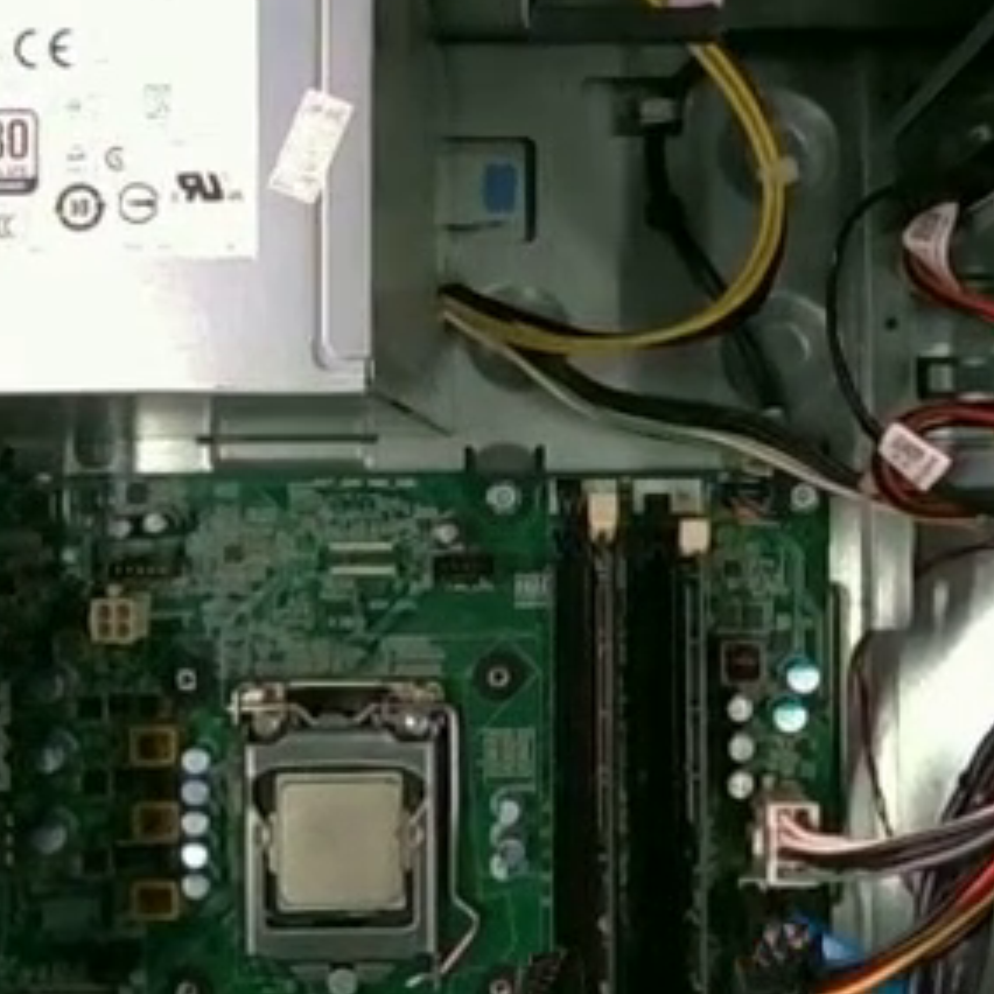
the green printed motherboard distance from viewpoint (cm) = 33.3
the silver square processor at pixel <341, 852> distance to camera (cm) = 32.9
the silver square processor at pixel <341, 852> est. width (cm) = 3.2
